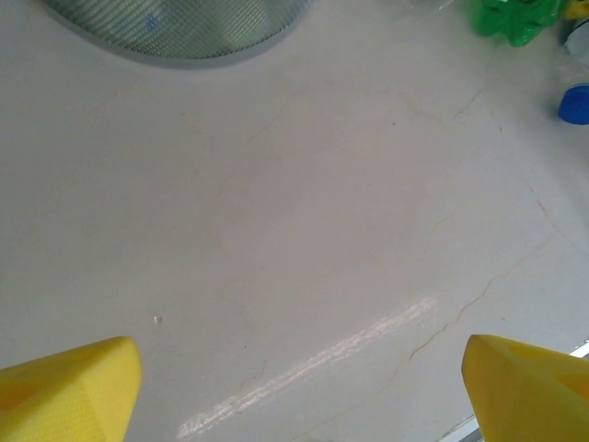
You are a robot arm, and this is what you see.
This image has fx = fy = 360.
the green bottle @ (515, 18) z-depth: 26.7cm
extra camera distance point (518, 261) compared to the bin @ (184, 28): 9.7cm
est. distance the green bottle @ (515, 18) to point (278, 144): 20.3cm
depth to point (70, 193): 21.3cm
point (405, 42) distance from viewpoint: 28.0cm
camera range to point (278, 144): 24.8cm
